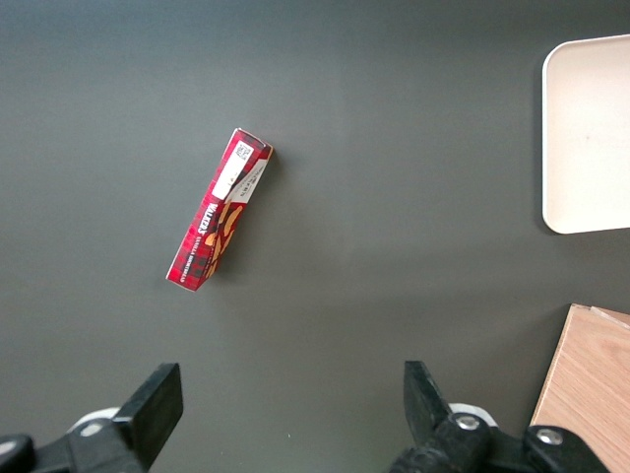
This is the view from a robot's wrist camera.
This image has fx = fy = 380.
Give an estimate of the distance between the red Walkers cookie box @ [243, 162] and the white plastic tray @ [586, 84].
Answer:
About 48.9 cm
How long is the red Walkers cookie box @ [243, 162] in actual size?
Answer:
About 21.0 cm
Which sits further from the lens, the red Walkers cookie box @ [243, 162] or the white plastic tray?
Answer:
The white plastic tray
